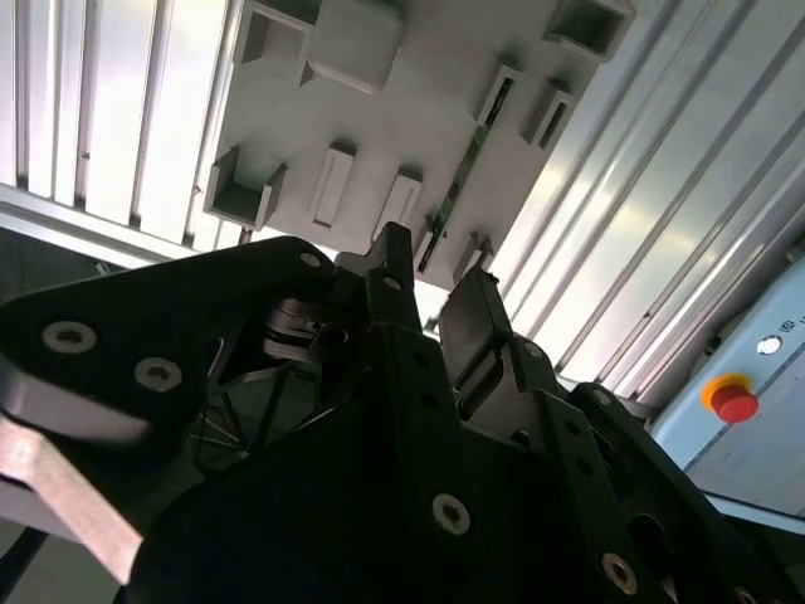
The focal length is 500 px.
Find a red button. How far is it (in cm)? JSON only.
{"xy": [733, 402], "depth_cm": 36.9}
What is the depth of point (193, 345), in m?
0.075
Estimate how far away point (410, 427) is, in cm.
7.4
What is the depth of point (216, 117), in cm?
32.7
